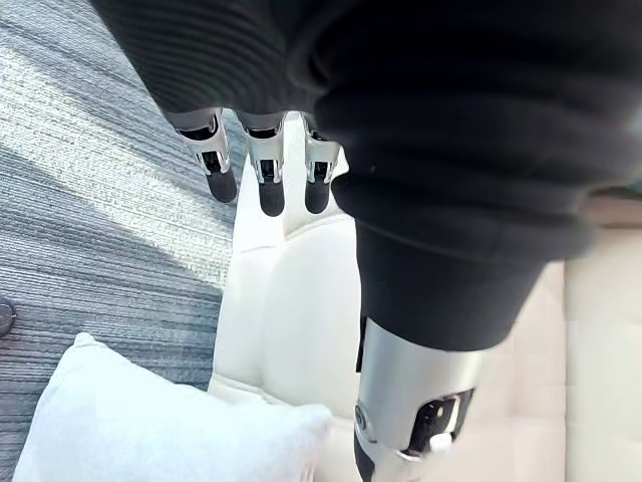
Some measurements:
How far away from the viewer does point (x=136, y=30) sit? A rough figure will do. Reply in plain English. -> Somewhere near 6 cm.
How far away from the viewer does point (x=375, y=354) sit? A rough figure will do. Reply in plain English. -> Somewhere near 7 cm.
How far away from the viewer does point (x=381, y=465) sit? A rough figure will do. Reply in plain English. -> Somewhere near 7 cm.
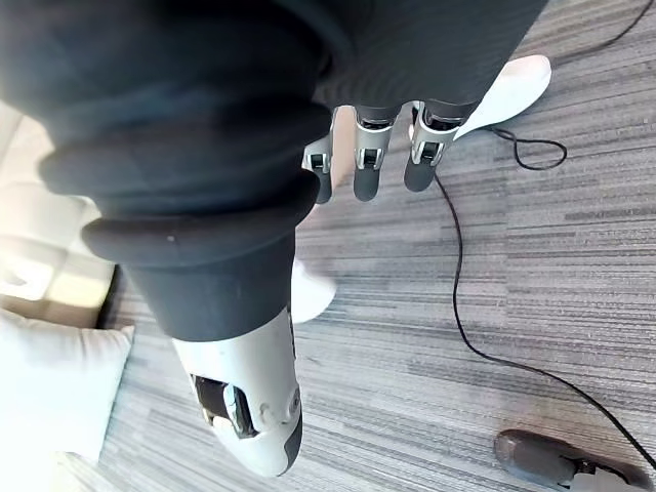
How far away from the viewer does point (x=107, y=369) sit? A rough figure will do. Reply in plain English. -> Somewhere near 98 cm.
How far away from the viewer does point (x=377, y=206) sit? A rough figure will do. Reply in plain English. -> Somewhere near 74 cm.
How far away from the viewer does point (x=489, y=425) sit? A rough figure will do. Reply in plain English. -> Somewhere near 51 cm.
